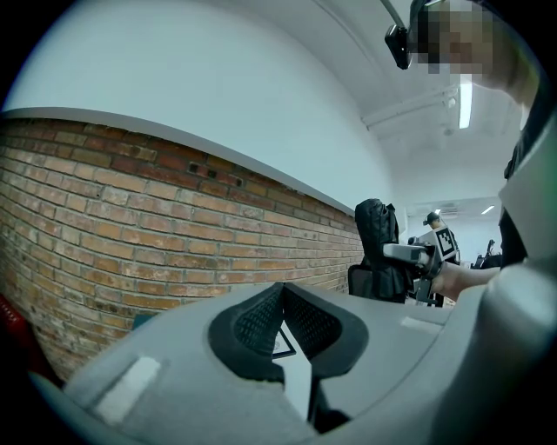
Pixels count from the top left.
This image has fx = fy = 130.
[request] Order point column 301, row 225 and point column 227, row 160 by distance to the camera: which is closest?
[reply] point column 227, row 160
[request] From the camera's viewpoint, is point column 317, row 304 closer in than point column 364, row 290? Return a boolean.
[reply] true
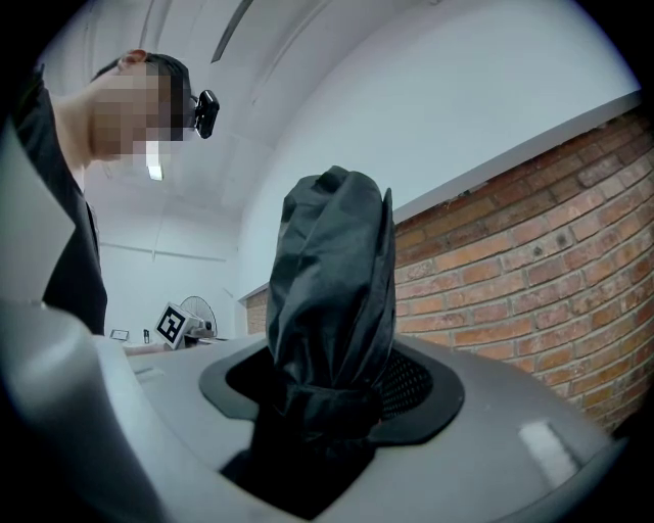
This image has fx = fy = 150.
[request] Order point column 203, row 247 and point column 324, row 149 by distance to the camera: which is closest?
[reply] point column 324, row 149
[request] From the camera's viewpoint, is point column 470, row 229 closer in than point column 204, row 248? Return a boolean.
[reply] true
